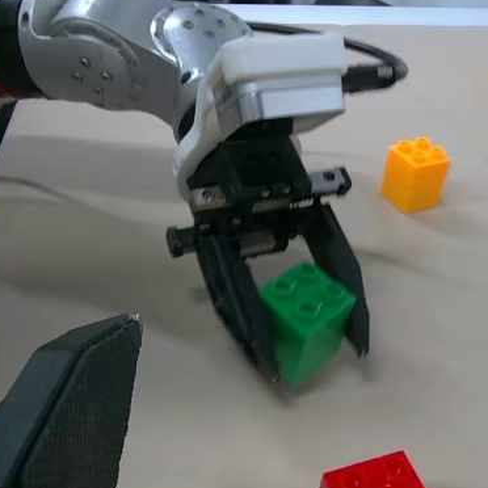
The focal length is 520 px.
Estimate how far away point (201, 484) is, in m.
0.21
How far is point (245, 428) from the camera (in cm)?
23.0
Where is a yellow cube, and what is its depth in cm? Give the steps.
Position in the image: (419, 164)
Edges: (408, 212), (424, 136)
Size in pixels = sqrt((424 - 408)^2 + (212 - 136)^2) = 78 px
Actual size ≈ 5.3 cm
Depth = focal length * actual size / size in pixels = 520 * 5.3 / 78 = 35.3 cm
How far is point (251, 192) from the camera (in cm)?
23.0
